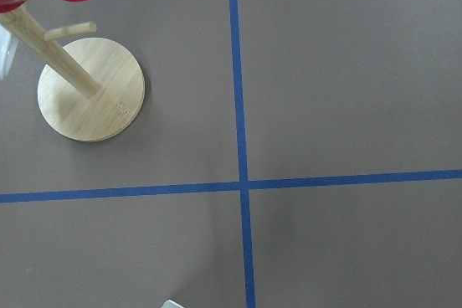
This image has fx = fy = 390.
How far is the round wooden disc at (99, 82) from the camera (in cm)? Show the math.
Physical size ≈ 12.4 cm
Opposite edges: (55, 129), (128, 52)
Size in the image = √((128 - 55)² + (129 - 52)²) = 106 px
Depth = focal length × physical size / size in the image = 390 × 12.4 / 106 = 45.6 cm
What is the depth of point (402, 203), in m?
0.44
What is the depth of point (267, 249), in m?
0.44
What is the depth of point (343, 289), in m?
0.43
